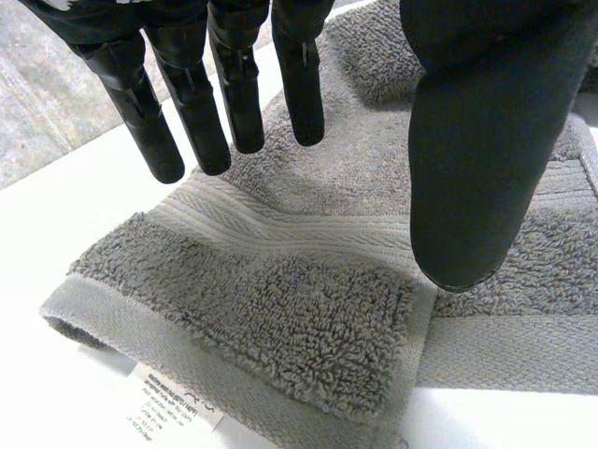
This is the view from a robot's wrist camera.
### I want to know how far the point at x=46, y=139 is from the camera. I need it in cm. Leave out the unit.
54.5

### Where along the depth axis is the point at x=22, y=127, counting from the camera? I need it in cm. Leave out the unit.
52.3

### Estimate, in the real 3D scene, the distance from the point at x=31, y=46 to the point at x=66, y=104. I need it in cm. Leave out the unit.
8.2

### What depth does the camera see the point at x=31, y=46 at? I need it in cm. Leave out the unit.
50.9

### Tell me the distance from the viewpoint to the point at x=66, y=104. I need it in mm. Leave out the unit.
553

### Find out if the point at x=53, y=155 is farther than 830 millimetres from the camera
No.

